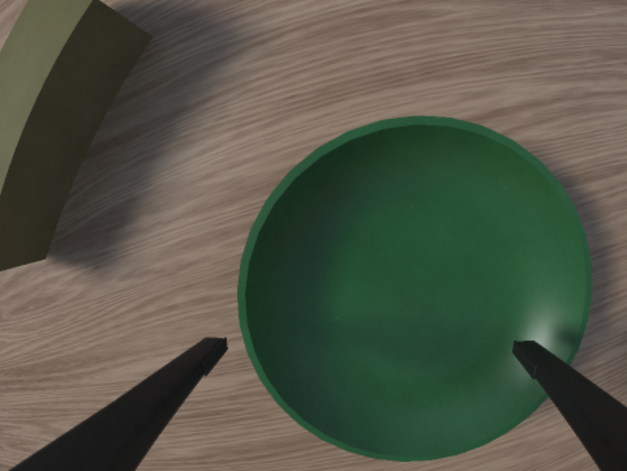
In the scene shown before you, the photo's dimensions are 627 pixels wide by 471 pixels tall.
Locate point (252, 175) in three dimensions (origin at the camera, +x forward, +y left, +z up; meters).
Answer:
(0.145, 0.024, 0.023)

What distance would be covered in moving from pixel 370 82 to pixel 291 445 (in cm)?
16.3

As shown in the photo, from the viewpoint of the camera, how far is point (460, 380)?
0.14m

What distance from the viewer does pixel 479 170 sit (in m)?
0.12

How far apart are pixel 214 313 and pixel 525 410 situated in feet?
0.44

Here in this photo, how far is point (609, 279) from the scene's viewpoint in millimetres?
128

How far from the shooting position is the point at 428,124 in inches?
4.33

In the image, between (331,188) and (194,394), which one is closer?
(331,188)

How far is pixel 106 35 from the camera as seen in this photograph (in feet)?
0.39

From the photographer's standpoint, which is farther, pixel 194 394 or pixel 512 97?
pixel 194 394

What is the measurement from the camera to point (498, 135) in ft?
0.35

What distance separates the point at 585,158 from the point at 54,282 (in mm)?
264

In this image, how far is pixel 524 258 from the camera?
0.13m

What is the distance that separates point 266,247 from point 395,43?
9.3 centimetres

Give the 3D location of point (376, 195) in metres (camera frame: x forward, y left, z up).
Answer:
(0.133, -0.022, 0.015)

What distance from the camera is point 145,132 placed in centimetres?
14.9
